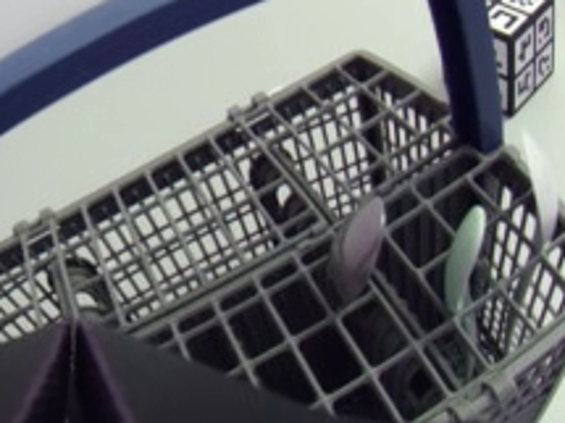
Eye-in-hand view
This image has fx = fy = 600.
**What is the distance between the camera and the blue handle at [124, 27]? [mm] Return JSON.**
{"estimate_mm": 111}

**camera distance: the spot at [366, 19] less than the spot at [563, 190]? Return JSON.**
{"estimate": false}

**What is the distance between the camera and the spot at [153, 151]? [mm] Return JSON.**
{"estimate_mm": 427}

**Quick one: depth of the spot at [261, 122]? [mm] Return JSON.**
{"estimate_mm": 241}

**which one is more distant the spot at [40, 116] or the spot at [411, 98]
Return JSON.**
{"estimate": "spot at [40, 116]"}

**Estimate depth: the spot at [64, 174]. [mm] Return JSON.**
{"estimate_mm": 433}

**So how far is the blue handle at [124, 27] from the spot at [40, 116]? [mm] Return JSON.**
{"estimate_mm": 428}

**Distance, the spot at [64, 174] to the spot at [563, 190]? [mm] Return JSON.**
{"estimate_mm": 353}

